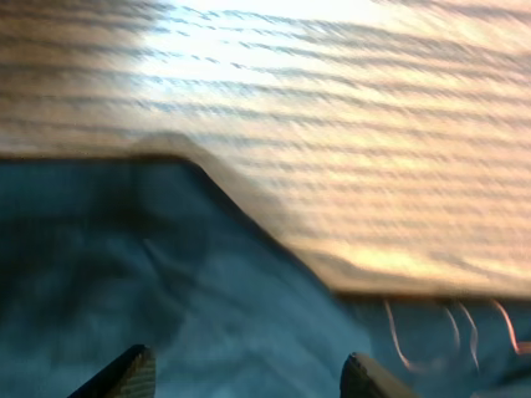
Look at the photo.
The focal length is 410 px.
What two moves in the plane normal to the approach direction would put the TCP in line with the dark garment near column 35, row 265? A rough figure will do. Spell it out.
left by six centimetres, then up by one centimetre
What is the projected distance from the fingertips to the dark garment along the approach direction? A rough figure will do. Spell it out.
three centimetres
